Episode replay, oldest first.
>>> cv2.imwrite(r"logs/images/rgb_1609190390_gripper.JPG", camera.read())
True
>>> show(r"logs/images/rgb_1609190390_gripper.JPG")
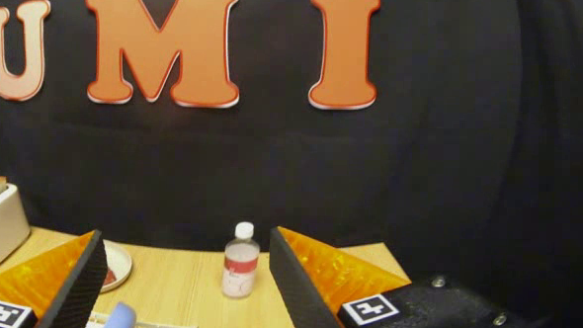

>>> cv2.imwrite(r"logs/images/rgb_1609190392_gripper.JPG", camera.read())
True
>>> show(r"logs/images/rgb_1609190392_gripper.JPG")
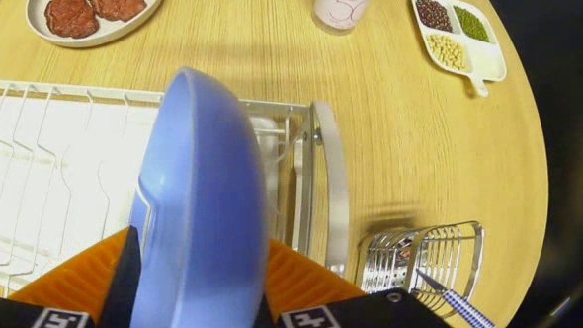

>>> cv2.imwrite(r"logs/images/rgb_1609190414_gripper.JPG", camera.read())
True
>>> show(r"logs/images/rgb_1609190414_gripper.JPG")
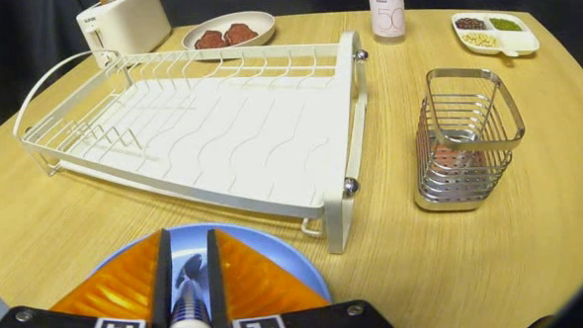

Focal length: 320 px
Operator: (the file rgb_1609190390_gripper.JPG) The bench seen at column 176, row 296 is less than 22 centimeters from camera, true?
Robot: no
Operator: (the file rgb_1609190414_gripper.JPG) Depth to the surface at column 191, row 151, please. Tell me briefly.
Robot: Around 37.2 centimeters.
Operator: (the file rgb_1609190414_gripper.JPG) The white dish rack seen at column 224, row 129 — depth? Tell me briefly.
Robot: I'd say 39.4 centimeters.
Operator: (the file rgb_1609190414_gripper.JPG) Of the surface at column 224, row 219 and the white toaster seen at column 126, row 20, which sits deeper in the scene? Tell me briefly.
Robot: The more distant is the white toaster seen at column 126, row 20.
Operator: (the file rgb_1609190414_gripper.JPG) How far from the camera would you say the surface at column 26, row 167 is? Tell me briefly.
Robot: Somewhere near 38.6 centimeters.
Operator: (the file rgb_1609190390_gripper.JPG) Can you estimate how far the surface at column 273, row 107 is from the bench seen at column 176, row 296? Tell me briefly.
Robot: Roughly 47.8 centimeters in a straight line.
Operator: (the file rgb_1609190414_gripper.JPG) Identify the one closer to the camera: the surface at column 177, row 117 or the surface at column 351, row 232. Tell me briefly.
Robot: The closer one is the surface at column 351, row 232.
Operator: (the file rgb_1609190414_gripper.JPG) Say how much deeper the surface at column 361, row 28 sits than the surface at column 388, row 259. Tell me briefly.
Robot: It's 30.0 centimeters farther away.
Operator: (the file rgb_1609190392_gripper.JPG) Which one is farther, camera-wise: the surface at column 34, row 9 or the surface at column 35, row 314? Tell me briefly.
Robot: The farther one is the surface at column 34, row 9.
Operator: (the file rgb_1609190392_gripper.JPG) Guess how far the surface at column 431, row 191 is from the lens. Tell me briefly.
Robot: 33.7 centimeters.
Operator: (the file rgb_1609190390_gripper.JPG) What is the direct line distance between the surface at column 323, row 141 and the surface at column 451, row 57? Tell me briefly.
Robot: It's about 38.8 centimeters.
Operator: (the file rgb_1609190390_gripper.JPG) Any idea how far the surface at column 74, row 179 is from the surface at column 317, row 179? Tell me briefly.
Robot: It comes to 60.7 centimeters.
